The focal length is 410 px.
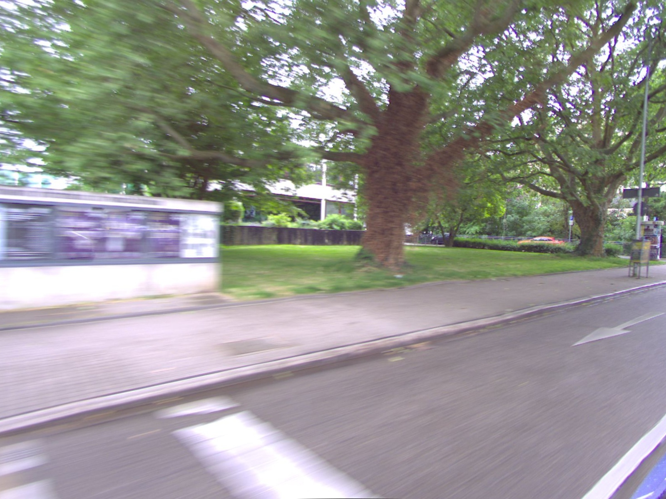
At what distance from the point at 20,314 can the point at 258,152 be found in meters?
6.63

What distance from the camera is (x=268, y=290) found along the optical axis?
8570mm

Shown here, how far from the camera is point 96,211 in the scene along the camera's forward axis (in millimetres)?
7253

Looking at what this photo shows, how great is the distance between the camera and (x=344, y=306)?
7895 mm

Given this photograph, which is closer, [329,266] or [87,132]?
[87,132]

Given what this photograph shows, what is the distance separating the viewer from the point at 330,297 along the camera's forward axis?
28.4 feet

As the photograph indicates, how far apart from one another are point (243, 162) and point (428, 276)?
6940mm

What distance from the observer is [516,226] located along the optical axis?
47058 mm

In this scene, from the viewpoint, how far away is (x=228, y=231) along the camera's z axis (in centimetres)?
2661

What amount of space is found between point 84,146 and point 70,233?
82.7 inches

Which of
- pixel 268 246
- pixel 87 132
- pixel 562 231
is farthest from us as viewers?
pixel 562 231

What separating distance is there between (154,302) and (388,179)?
779 cm

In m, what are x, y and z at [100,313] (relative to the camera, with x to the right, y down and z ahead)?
(-3.55, 0.94, 6.49)

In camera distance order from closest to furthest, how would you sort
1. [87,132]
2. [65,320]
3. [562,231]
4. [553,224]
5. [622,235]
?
[65,320]
[87,132]
[622,235]
[553,224]
[562,231]

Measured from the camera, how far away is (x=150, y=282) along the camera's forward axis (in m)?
7.76

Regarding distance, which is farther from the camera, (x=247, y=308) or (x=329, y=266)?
(x=329, y=266)

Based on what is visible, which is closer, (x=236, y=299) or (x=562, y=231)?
(x=236, y=299)

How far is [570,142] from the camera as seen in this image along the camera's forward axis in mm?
18428

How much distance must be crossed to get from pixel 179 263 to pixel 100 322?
6.75 ft

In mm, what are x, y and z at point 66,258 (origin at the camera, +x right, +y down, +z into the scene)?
(-4378, 148, 7012)

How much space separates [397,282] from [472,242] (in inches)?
1291

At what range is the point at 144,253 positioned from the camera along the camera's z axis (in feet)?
25.4

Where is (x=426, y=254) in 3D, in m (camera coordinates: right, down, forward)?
(5.18, 0.28, 22.72)
